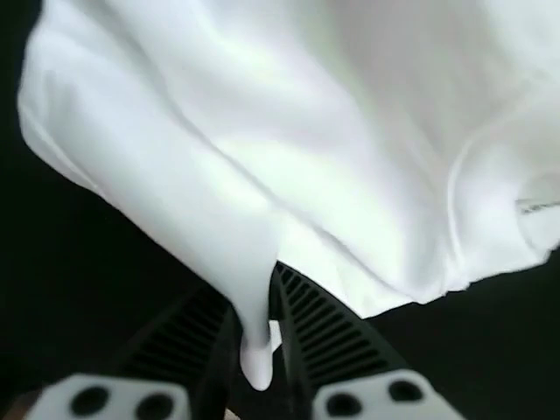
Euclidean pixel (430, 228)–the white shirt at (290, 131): 65 millimetres
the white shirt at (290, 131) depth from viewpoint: 134 millimetres
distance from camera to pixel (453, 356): 196 millimetres
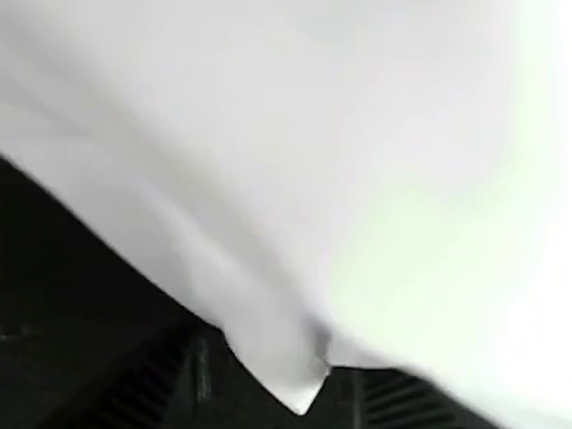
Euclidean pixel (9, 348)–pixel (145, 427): 63 millimetres
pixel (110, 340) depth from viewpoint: 132 millimetres
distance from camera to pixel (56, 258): 117 millimetres
